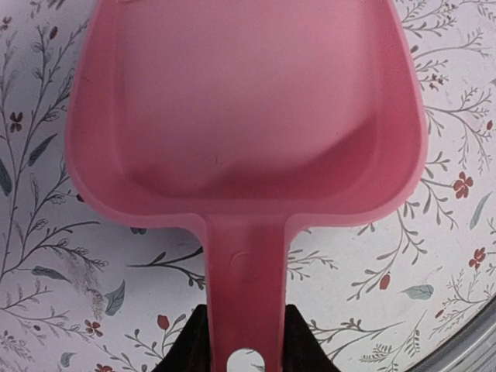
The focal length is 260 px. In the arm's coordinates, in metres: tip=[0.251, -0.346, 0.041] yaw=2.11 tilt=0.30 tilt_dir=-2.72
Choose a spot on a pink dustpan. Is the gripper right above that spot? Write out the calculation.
Pink dustpan: at (243, 124)
Going straight down, the gripper lands at: (246, 316)
Error right in the picture ≈ 0.000 m
Error up in the picture ≈ 0.074 m
Picture right, in the arm's axes = (cos(yaw), sin(yaw)) = (cos(2.11), sin(2.11)) = (-0.513, 0.858)
Picture up, in the arm's axes = (-sin(yaw), cos(yaw)) = (-0.858, -0.513)
Move = error right × picture right + error up × picture up = 0.000 × (-0.513, 0.858) + 0.074 × (-0.858, -0.513) = (-0.063, -0.038) m
Goal = tip + move = (0.251, -0.346) + (-0.063, -0.038) = (0.188, -0.384) m
Length of the move = √((-0.063)² + (-0.038)²) = 0.074 m
Lined up (within 0.02 m)? 0.074 ≥ 0.02, so no
